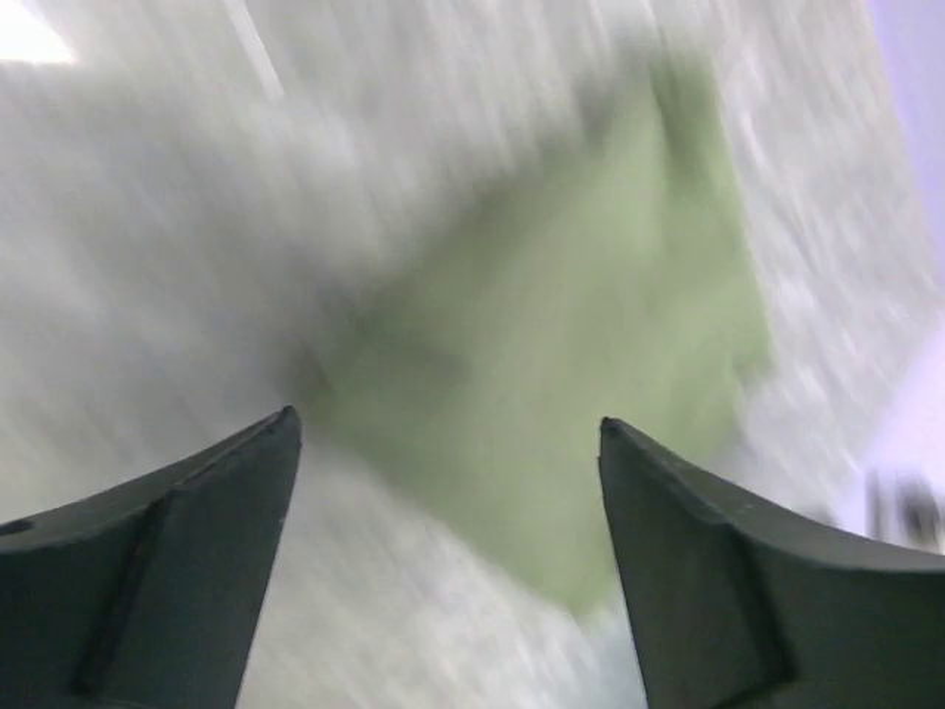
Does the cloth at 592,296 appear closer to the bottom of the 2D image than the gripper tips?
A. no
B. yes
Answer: A.
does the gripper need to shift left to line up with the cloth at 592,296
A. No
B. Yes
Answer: A.
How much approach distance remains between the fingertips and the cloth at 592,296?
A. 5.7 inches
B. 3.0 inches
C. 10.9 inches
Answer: A.
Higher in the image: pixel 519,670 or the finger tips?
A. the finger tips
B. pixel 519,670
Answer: A.
